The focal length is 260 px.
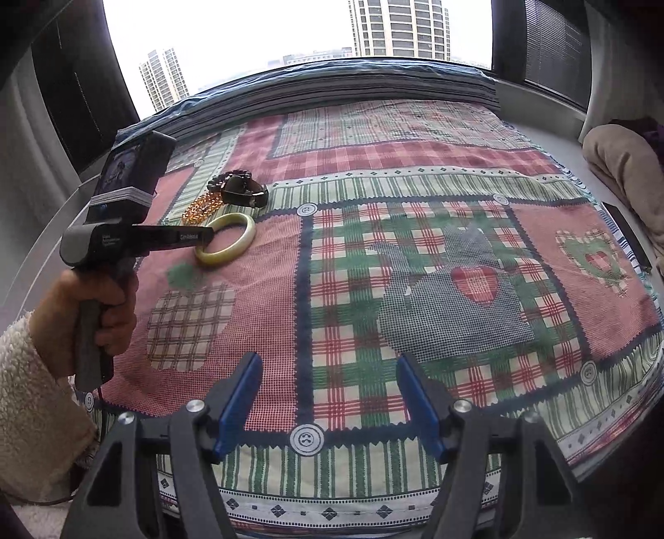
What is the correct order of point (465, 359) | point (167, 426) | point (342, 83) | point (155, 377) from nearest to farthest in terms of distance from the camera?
point (167, 426)
point (465, 359)
point (155, 377)
point (342, 83)

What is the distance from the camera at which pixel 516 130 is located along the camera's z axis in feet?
1.393

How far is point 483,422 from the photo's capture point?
0.205ft

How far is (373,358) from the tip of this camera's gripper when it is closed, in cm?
5.9

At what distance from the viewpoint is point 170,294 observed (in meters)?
0.243

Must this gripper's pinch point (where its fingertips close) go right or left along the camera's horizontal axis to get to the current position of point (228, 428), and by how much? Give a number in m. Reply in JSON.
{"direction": "left", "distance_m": 0.035}

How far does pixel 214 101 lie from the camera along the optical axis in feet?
1.617

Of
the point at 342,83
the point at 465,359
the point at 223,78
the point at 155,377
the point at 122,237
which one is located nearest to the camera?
the point at 122,237

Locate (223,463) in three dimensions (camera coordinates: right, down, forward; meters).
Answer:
(-0.075, 0.126, 0.138)

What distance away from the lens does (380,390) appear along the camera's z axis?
6.32 inches

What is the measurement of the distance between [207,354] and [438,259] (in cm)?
22.3

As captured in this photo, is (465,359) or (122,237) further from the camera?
(465,359)

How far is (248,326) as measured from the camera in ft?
0.668

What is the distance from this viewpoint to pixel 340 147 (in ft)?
1.230

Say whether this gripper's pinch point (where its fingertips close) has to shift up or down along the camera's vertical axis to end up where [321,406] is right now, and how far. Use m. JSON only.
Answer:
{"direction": "down", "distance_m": 0.045}

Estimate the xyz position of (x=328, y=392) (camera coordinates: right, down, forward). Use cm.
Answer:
(0.0, 7.3, 16.6)

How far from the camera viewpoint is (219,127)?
542 mm

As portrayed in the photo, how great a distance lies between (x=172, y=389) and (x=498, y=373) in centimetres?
26.2

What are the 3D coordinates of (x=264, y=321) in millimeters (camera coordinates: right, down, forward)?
(-53, 29, 205)

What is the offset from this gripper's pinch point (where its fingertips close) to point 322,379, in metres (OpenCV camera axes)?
(-0.005, 0.030, 0.043)

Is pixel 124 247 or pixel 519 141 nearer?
pixel 124 247

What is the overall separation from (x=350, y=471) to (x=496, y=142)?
1.835 feet

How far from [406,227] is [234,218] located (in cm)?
20.3

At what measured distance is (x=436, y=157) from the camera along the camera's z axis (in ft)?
1.065

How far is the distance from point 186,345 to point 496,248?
1.028ft

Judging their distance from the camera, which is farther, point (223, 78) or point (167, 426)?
point (223, 78)

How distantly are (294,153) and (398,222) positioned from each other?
0.800 ft
